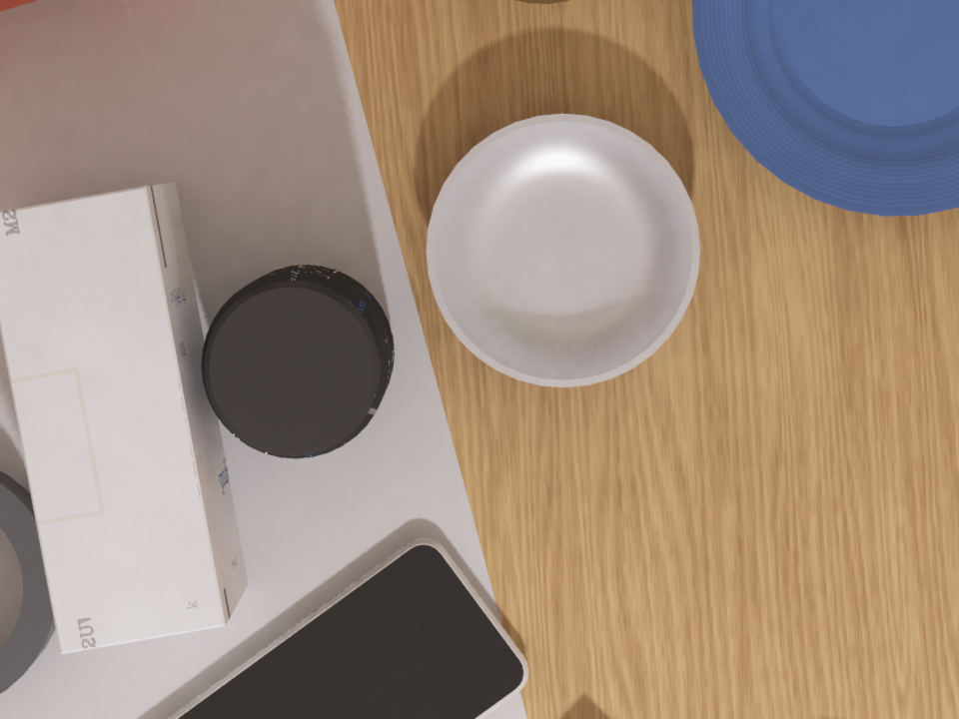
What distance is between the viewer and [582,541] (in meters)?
1.212

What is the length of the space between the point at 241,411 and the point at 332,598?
12.8cm

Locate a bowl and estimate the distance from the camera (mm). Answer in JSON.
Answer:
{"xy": [562, 250], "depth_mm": 1199}

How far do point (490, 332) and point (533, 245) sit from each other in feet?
0.130

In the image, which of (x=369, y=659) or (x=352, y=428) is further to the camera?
(x=369, y=659)

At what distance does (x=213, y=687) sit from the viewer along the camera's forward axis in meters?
1.209

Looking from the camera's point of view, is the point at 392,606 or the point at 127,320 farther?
the point at 392,606

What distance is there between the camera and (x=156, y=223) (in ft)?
3.642

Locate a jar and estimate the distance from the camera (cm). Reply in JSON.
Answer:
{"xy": [298, 361], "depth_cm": 111.1}

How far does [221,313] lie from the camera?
3.702 ft

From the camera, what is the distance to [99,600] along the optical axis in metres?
1.107

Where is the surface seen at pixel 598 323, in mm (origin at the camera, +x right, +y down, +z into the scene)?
(48, -15, 1200)

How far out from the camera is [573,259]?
1.199m

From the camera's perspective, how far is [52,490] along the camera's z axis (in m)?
1.104

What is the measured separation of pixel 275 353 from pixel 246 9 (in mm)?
164

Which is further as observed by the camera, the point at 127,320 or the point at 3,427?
the point at 3,427

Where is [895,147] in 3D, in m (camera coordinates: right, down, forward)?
(0.167, -0.085, 1.192)

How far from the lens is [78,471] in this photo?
43.45 inches
